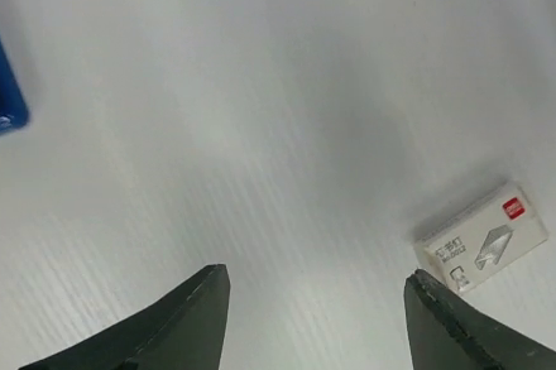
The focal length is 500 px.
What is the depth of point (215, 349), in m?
0.13
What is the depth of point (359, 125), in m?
0.23
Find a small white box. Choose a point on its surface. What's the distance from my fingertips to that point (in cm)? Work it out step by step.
Where the fingertips would meet: pixel (314, 282), depth ≈ 14.9 cm
Small white box: pixel (499, 227), depth ≈ 24.6 cm
Forward = object depth − fingertip depth = 24.6 − 14.9 = 9.7 cm
Right of the fingertips ≈ 9.3 cm
Down from the fingertips ≈ -1.5 cm
Straight-line distance = √(forward² + right² + down²) = √(9.7² + 9.3² + (-1.5)²) = 13.5 cm
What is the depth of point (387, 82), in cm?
23.3
